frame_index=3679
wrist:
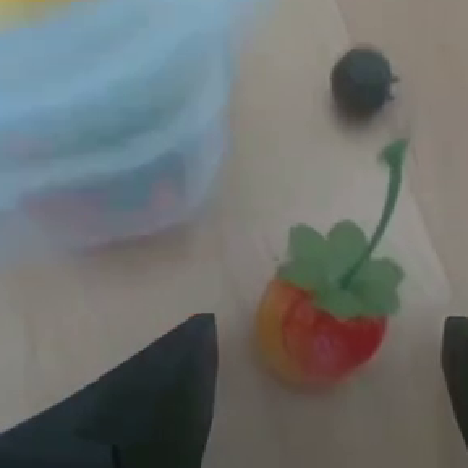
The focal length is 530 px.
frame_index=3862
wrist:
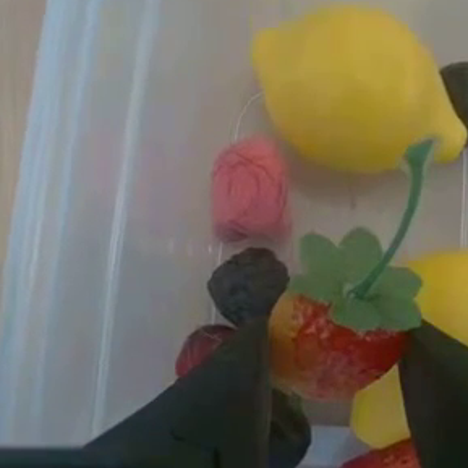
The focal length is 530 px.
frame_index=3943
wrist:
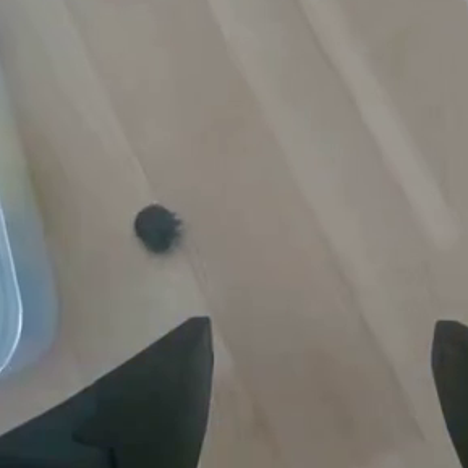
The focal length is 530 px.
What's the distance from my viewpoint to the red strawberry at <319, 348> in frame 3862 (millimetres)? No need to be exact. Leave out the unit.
99

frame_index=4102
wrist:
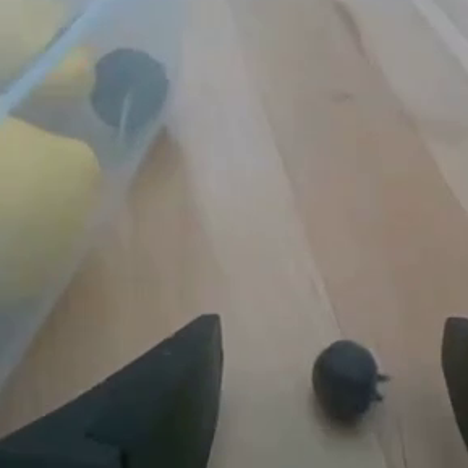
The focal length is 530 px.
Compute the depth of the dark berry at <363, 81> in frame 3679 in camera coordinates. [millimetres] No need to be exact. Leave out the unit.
129

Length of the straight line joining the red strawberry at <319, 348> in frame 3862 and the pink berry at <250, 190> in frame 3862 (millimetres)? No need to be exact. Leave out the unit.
61

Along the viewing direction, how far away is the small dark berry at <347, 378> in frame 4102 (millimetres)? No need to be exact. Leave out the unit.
116

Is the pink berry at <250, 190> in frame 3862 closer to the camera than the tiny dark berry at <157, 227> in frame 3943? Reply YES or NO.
YES

